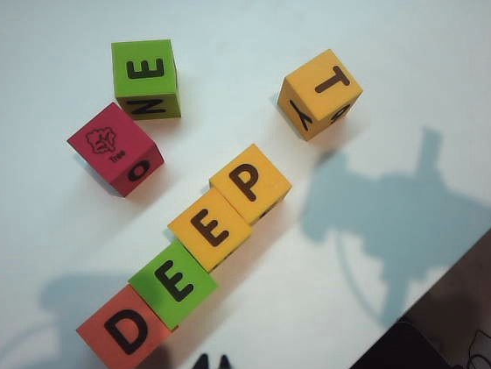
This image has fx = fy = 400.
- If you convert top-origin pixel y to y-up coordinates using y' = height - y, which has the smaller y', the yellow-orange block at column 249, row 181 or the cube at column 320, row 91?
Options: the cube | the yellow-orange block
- the yellow-orange block
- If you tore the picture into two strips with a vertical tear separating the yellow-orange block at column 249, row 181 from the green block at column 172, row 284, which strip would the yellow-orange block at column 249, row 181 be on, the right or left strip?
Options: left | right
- right
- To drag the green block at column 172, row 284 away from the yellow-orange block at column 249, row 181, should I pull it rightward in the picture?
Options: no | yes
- no
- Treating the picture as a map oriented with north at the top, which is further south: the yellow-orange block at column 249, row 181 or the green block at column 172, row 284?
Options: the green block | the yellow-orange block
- the green block
